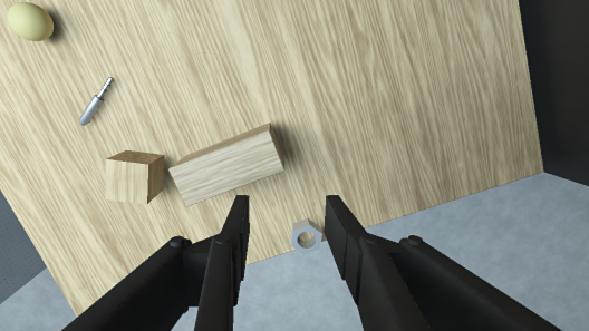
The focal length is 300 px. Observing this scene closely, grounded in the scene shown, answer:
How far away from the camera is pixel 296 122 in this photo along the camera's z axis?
0.376 metres

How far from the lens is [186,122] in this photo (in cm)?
36.7

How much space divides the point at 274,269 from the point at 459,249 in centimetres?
73.2

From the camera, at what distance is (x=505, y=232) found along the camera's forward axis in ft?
4.005

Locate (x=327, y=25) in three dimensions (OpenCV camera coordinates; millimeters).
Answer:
(38, -166, 349)

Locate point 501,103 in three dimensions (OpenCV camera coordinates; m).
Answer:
(0.256, -0.078, 0.387)

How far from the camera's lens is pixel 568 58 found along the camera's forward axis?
0.342 m

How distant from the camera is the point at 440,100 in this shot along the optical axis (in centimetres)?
38.1

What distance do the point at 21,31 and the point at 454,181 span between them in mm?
542

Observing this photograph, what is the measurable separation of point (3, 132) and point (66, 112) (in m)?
0.088

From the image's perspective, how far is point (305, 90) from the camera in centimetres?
36.7

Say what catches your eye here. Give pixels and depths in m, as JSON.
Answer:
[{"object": "nut", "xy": [309, 243], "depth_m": 0.411}, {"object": "ball", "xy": [30, 21], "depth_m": 0.294}, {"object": "cube", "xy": [134, 176], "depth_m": 0.332}, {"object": "plug", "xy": [95, 104], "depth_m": 0.344}, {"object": "block", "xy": [228, 165], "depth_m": 0.314}]

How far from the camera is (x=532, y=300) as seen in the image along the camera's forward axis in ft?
4.303

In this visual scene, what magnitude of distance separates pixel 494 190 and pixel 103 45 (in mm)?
1304

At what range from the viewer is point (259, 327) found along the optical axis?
127.3 centimetres
